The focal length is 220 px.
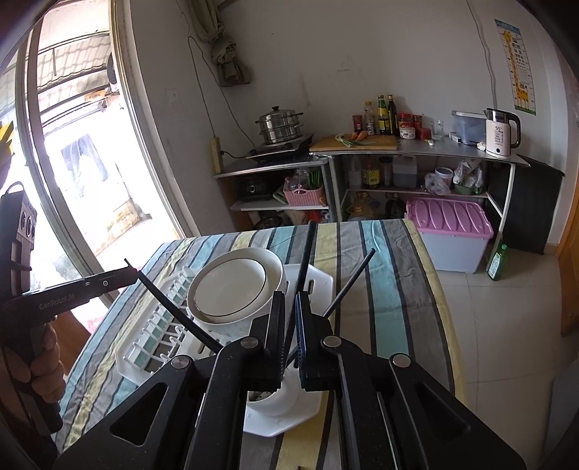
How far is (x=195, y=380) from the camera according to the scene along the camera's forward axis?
6.3 centimetres

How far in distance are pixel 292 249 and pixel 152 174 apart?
107.3 centimetres

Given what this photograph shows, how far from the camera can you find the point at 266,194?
1406 mm

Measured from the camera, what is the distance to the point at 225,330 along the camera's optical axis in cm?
26.3

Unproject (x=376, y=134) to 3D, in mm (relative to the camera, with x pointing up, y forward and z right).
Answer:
(682, 1207, 555)

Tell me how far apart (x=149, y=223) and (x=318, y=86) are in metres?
2.98

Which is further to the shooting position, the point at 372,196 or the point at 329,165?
the point at 372,196

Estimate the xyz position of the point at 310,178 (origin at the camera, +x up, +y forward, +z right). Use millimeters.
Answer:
(349, 1181, 124)

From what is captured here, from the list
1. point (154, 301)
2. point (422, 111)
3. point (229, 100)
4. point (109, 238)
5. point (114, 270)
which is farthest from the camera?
point (109, 238)

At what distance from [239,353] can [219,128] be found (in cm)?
152.7

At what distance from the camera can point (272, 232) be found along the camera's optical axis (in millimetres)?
543

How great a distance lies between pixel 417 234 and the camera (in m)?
0.42

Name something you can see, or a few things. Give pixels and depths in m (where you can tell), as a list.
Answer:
- white utensil cup (269, 398): 0.175 m
- glass door (72, 144)

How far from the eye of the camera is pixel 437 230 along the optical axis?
95.7 centimetres

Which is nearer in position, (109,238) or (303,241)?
(303,241)

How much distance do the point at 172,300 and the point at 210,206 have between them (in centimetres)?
103.4

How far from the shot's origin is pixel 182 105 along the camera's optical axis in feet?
3.32

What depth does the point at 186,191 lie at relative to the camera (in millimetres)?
1172
